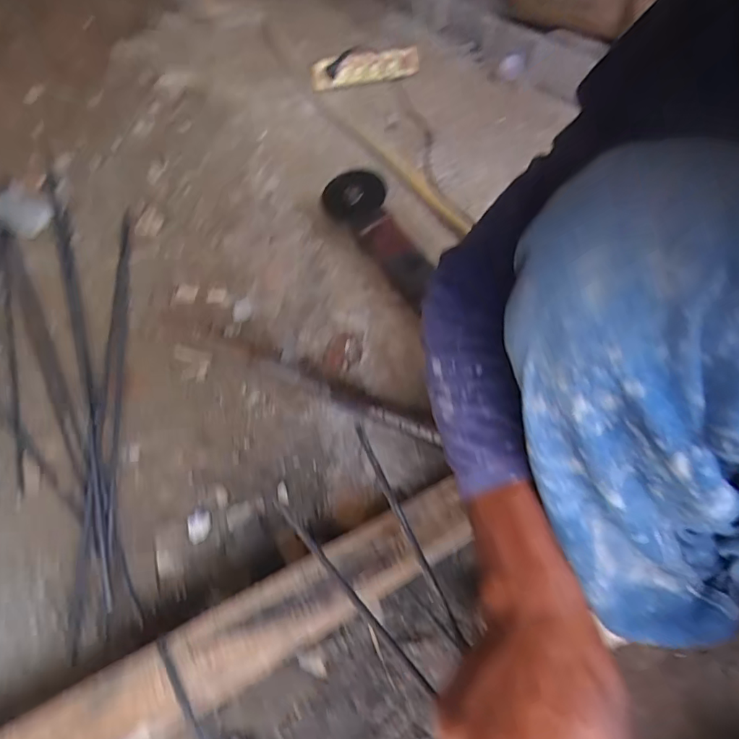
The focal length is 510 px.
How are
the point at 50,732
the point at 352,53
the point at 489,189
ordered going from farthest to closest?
the point at 352,53
the point at 489,189
the point at 50,732

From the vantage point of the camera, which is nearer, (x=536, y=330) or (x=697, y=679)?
(x=536, y=330)

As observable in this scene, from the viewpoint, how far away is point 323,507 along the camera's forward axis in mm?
602

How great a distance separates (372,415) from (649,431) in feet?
1.309

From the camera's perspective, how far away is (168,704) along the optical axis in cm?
42.0

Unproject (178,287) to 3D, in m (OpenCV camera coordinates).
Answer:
(-0.312, -0.134, 0.828)

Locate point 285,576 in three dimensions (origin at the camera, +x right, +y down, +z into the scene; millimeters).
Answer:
(-78, 194, 473)

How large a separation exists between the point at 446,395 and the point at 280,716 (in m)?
0.352

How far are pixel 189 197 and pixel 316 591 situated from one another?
83.5 cm

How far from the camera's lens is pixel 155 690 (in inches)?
16.61

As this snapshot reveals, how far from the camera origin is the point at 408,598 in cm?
52.6

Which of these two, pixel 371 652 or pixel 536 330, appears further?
pixel 371 652

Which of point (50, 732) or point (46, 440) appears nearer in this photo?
point (50, 732)

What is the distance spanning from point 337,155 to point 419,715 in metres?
0.945

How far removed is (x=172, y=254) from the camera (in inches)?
35.01

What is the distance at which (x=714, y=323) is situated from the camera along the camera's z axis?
181 mm

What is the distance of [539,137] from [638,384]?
3.571ft

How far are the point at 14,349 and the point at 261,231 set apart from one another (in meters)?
0.418

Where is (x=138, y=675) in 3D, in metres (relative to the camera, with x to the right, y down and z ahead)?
(-0.196, 0.259, 0.428)

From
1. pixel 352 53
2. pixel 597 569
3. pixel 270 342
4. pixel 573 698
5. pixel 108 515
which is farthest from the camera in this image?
pixel 352 53

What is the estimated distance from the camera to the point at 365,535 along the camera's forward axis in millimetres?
501

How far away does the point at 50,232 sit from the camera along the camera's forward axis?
95.5cm

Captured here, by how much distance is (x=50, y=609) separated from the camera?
0.529 m
